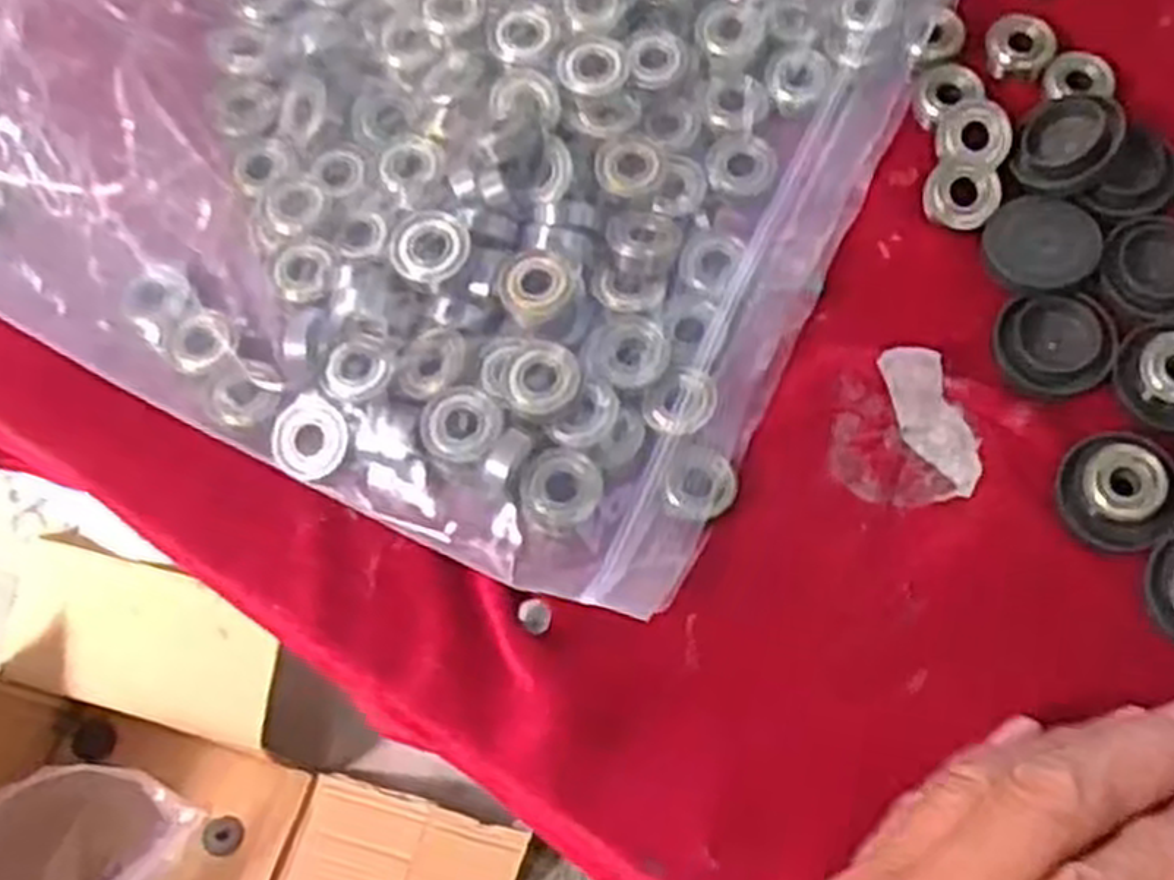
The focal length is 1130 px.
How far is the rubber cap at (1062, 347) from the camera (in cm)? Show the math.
Endpoints: (993, 347), (1116, 347)
True size ≈ 3.5 cm
Apparent size = 1116 - 993 = 123 px
Depth = focal length * true size / apparent size = 1130 * 3.5 / 123 = 32.2 cm
